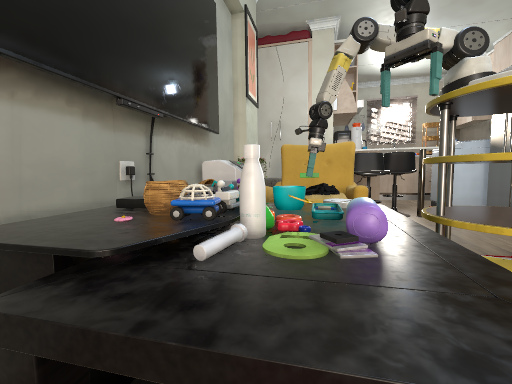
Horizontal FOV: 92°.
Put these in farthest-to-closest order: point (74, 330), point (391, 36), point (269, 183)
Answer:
1. point (269, 183)
2. point (391, 36)
3. point (74, 330)

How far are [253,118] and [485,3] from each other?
3150 mm

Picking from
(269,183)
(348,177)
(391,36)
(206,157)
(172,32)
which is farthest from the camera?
(269,183)

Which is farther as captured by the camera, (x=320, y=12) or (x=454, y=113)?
(x=320, y=12)

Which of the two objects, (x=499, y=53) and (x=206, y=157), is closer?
(x=206, y=157)

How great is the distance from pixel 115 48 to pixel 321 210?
1.025m

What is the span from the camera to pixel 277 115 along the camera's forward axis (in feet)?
11.627

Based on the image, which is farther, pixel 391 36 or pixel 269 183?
pixel 269 183

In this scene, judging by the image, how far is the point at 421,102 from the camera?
5.392 meters

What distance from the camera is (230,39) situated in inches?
93.26

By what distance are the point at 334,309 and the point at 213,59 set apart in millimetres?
1851

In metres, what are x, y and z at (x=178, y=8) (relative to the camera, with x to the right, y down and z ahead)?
(-0.412, -0.976, 1.316)

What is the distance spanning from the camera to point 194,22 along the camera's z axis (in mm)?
1486

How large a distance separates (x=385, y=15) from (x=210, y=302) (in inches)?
161.37

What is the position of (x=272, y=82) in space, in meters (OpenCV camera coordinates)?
(0.235, -1.559, 3.523)

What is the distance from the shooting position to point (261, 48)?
3521 millimetres

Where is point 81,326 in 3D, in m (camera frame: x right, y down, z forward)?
(-0.205, 0.158, 0.291)

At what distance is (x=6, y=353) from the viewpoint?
34.7 centimetres

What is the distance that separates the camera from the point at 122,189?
1071mm

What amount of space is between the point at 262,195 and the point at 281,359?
450mm

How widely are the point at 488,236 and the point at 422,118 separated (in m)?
4.003

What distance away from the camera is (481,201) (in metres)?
3.299

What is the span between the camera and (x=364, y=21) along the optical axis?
97.2 cm
